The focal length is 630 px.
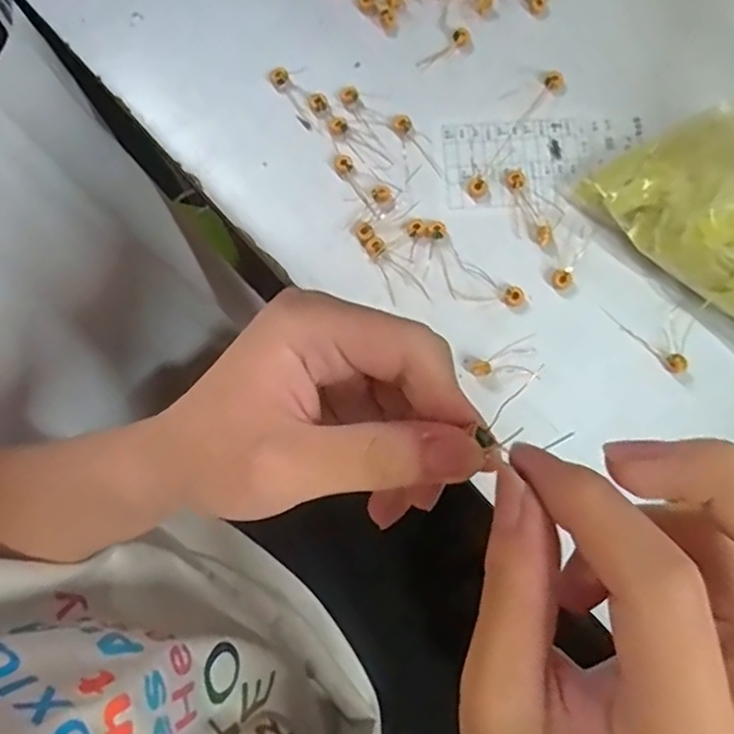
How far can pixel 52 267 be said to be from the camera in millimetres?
389

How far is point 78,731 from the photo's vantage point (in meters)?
0.222

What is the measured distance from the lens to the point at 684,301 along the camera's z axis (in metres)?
0.370

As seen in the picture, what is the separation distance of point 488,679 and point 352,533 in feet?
0.943

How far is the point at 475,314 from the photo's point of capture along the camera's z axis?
36.9cm

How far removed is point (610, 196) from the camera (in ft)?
1.193

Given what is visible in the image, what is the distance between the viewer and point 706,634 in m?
0.132

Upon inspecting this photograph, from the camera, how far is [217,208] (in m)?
0.400

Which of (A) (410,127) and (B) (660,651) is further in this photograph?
(A) (410,127)

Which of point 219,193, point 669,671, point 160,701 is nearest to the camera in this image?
point 669,671

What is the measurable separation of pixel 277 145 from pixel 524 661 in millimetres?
338

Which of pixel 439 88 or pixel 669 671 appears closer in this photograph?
pixel 669 671

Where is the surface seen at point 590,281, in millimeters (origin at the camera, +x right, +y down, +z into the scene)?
(133, -51, 376)

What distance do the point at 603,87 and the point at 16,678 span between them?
44.4 cm

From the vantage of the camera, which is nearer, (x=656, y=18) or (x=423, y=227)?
(x=423, y=227)

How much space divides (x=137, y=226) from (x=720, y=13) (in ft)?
1.378

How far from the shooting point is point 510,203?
0.389m

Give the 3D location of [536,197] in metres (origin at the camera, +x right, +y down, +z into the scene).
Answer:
(0.105, -0.105, 0.389)

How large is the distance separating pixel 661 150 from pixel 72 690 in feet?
1.299

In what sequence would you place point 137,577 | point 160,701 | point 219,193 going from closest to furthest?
point 160,701 → point 137,577 → point 219,193

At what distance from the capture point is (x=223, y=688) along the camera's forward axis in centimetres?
32.6

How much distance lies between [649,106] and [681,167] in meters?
0.072

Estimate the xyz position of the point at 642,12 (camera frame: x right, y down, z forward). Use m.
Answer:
(0.184, -0.236, 0.419)
